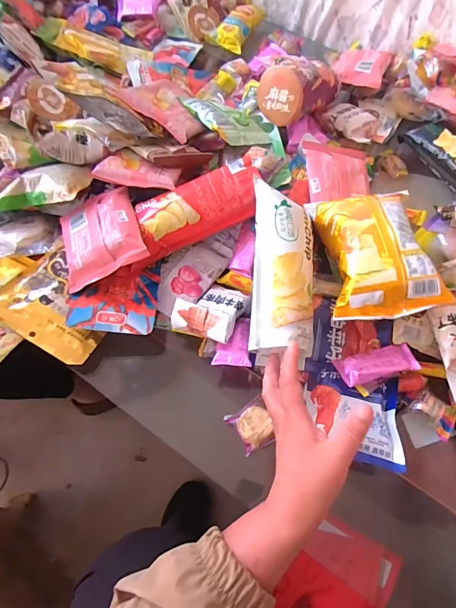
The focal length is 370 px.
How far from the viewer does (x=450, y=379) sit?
40.4cm

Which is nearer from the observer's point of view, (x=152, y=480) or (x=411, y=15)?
(x=411, y=15)

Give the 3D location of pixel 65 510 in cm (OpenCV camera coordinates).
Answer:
(-36.4, 47.1, 84.2)

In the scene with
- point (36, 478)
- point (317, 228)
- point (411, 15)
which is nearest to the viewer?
point (317, 228)

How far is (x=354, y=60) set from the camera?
26.56 inches

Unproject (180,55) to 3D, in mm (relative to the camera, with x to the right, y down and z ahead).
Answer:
(-84, -463, 735)

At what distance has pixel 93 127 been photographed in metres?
0.520

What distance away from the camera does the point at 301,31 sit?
79.9 centimetres

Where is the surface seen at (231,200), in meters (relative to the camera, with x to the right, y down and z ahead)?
(0.007, -0.129, 0.475)

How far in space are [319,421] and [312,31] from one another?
798mm

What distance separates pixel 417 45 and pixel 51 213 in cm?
68.9

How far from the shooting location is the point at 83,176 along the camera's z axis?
520 mm

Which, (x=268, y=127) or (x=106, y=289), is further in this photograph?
(x=268, y=127)

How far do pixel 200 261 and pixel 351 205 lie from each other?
216 millimetres

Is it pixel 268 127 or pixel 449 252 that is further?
pixel 268 127

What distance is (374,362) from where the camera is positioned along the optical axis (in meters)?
0.418

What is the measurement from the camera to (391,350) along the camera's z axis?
428mm

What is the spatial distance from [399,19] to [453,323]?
588 mm

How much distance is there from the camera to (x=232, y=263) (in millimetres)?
520

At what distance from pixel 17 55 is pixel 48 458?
791mm

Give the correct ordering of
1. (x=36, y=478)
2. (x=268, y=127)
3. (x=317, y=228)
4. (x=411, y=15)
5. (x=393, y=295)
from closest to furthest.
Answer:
(x=393, y=295) < (x=317, y=228) < (x=268, y=127) < (x=411, y=15) < (x=36, y=478)

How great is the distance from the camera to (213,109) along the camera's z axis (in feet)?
1.828

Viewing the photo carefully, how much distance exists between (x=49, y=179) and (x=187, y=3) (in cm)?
50.7
